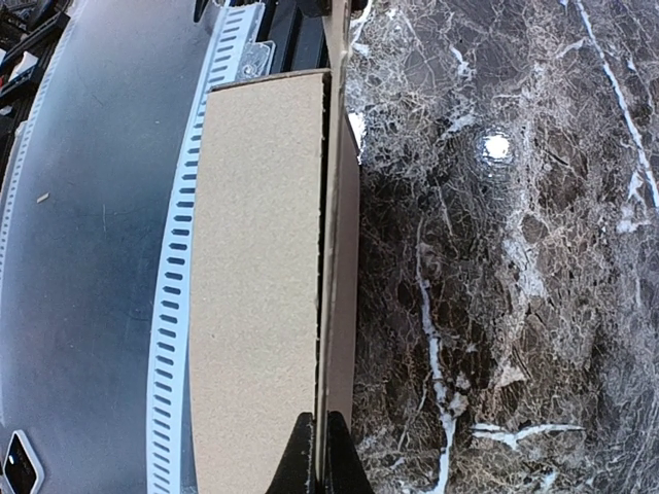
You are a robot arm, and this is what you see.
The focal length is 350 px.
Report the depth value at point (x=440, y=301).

It's 19.2 centimeters away.

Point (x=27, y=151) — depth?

It's roughly 37.4 centimeters from the lens.

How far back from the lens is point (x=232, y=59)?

The camera is 26.1 centimeters from point (x=232, y=59).

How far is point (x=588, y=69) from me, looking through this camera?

17.4 centimeters or so.

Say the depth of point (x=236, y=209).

I'd estimate 11.8 centimeters.

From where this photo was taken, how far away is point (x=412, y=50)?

Point (x=412, y=50) sits about 21.6 centimeters away.

